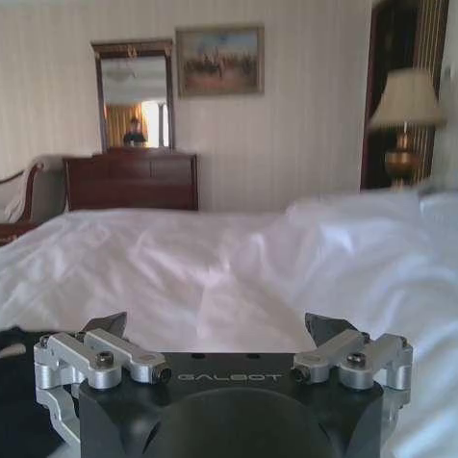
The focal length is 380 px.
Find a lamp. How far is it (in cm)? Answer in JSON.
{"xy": [409, 103], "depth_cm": 214.2}
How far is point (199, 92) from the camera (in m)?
3.493
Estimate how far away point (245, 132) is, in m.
3.561
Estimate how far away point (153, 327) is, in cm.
66.7
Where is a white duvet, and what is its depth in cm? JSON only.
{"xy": [131, 260], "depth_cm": 104.2}
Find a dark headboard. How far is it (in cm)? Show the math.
Position in the image: (127, 178)
Edges: (66, 179), (196, 179)
Size in the image = 196 − 66 = 130 px
Actual size ≈ 112.7 cm
Distance = focal length × actual size / size in the image = 380 × 112.7 / 130 = 329.4 cm
